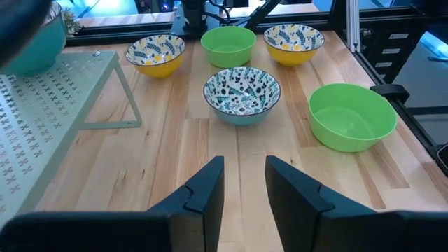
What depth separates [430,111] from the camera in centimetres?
158.8

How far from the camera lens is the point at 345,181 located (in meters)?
0.303

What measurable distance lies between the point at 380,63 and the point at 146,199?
2.341 ft

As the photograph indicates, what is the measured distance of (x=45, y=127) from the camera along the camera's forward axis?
0.679 ft

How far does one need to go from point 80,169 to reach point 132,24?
18.97 inches

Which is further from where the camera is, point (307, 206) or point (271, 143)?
point (271, 143)

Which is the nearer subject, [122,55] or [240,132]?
[240,132]

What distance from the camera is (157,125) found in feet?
1.281

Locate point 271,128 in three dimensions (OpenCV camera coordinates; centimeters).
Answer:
(7.5, 0.0, 37.3)

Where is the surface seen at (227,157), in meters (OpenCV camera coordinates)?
(0.002, 0.043, 0.339)

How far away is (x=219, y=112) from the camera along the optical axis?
0.333 metres

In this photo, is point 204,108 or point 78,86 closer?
point 78,86

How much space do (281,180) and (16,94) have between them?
0.980 feet

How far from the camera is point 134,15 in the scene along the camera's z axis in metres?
0.696

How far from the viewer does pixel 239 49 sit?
53.0 centimetres

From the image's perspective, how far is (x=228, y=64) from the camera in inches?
18.94

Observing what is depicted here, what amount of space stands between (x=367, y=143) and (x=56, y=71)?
402 mm
